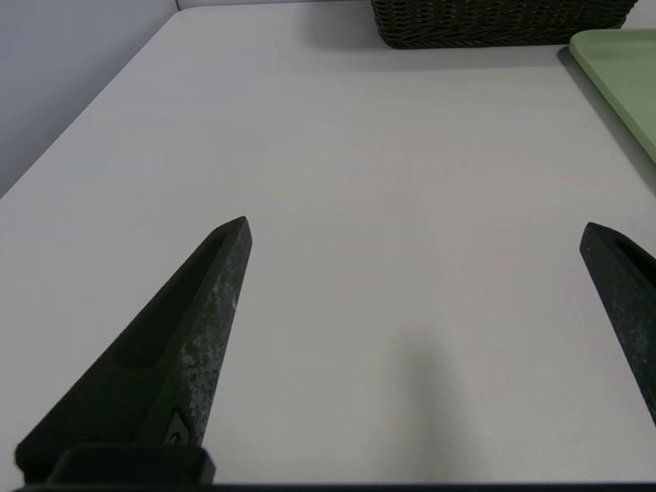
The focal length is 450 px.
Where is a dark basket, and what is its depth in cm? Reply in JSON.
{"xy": [425, 19], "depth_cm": 41.0}
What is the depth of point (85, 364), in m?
0.197
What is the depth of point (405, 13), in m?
0.404
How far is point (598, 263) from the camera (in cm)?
11.3
